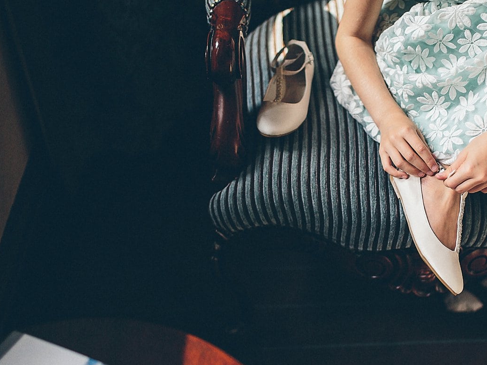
I'm wondering whether the white ballet flat shoe located at [427, 235] is less wide than 4 inches.
Options: Yes | No
-> Yes
Say how far the white ballet flat shoe located at [427, 235] is from the wooden curved armrest located at [226, 89].
Options: 13 inches | 20 inches | 9 inches | 28 inches
-> 13 inches
What depth does the camera see the white ballet flat shoe located at [427, 235] at?
Options: 77 inches | 35 inches
-> 35 inches
What's the camera's distance to the wooden curved armrest located at [226, 89]?
Options: 17 inches | 36 inches | 24 inches | 11 inches
-> 36 inches
